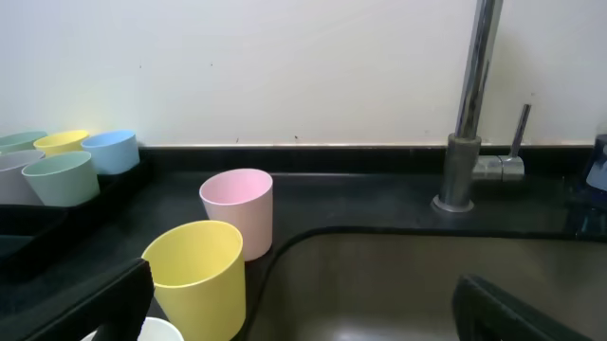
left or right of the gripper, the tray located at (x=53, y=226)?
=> I'd say left.
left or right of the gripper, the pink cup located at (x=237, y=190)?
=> I'd say left.
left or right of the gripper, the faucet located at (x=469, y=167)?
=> I'd say right.
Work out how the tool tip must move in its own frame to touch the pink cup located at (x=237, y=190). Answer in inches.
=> Shift 3.1 inches left, 4.4 inches down and 9.3 inches forward.
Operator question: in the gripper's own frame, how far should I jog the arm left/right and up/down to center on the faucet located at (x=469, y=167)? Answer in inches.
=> To center the faucet located at (x=469, y=167) on the tool axis, the gripper moves 7.3 inches right and 3.4 inches down.
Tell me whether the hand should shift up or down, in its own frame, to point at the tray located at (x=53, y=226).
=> In gripper coordinates, pointing straight at the tray located at (x=53, y=226) requires the gripper to move down.
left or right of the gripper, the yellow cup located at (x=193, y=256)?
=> I'd say left.
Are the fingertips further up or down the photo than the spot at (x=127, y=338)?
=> In the photo, the fingertips appear further up.
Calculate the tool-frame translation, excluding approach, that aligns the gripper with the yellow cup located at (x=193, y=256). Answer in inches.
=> You'd move 3.8 inches left and 4.4 inches down.
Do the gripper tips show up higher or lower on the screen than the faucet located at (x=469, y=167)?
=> The gripper tips are lower in the picture.
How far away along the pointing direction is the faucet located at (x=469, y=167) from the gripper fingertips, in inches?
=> 9.8 inches more.
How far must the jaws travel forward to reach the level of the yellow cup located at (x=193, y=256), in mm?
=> Approx. 127 millimeters.
